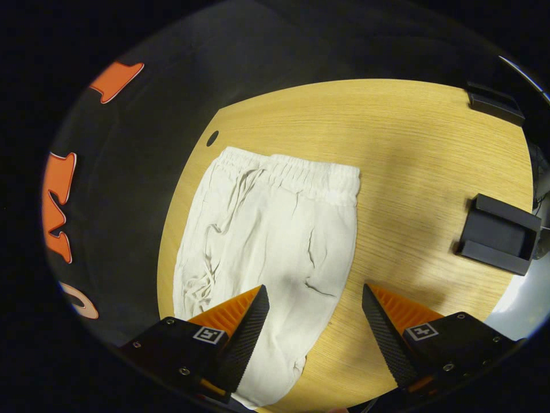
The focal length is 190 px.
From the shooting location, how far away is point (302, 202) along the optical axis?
0.19 metres

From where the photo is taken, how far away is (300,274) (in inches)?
6.70

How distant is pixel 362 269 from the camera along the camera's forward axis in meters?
0.14

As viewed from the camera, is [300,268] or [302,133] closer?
[300,268]

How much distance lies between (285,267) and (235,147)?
10.27 inches

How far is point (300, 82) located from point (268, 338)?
0.82 m

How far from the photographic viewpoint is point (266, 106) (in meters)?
0.35

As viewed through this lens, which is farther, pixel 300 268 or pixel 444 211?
pixel 300 268

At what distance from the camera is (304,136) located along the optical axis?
9.22 inches

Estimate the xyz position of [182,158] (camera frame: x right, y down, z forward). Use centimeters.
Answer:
(-33.0, -18.6, 56.2)

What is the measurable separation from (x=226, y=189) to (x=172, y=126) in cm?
41.5

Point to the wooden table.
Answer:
(413, 166)

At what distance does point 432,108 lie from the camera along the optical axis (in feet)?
0.39

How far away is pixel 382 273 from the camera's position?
12.4cm

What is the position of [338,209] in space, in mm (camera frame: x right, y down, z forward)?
(60, 3, 166)

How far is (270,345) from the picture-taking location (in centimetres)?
16.3

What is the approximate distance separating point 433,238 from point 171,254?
570 millimetres

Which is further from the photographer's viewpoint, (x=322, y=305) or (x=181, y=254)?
(x=181, y=254)
